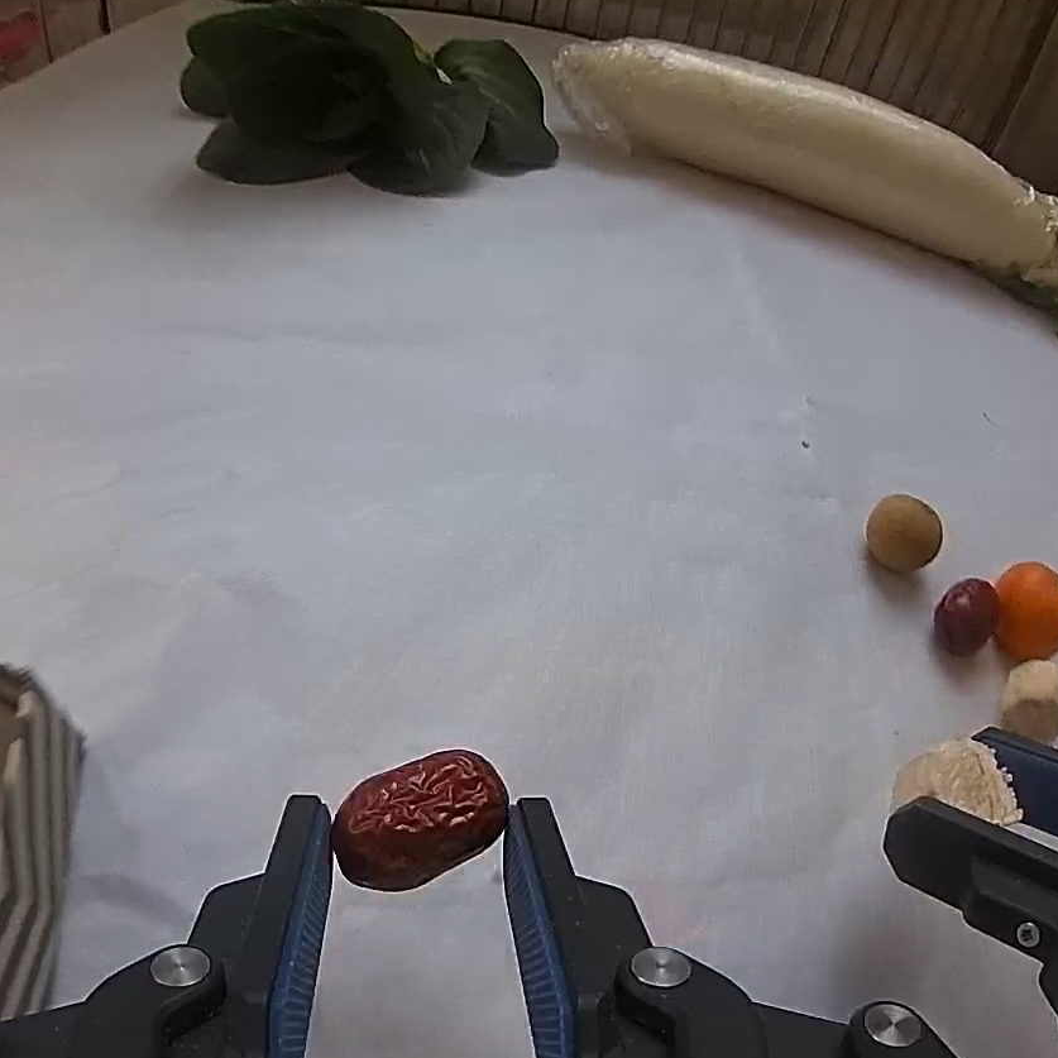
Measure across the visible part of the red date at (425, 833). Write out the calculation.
True size: about 1.8 cm
Edge pixels: (393, 768), (444, 870)
Size in the image = sqrt((444 - 393)^2 + (870 - 768)^2) = 114 px
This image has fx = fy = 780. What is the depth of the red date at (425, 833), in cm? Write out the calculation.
Depth = focal length * true size / size in the image = 780 * 1.8 / 114 = 12.3 cm
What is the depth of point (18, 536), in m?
0.197
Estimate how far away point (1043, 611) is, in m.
0.183
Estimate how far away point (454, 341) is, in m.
0.241
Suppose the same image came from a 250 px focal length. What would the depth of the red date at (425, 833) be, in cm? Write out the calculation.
Depth = focal length * true size / size in the image = 250 * 1.8 / 114 = 3.9 cm
